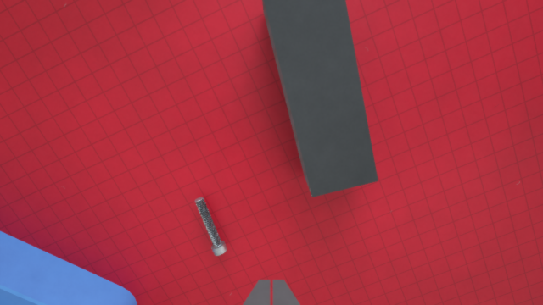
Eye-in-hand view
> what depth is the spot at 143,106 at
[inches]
The spot at 143,106 sits about 6.4 inches away.
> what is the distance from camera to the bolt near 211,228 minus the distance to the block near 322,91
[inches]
By about 1.9 inches.
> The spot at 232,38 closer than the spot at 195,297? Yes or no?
yes
